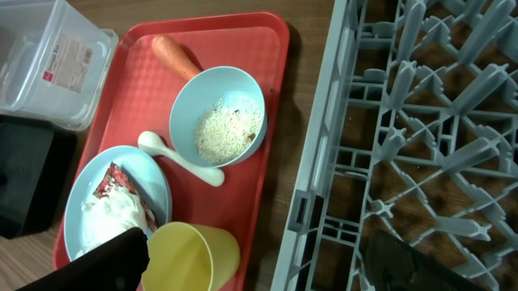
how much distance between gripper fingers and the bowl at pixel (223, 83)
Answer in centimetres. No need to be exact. 26 centimetres
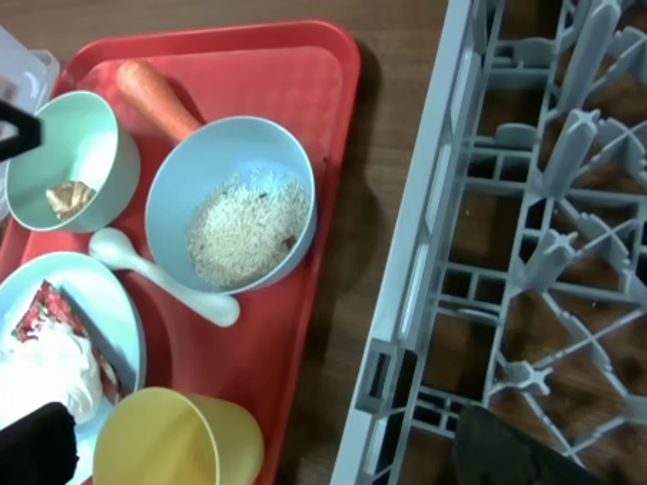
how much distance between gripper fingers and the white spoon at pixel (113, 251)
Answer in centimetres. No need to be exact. 30 centimetres
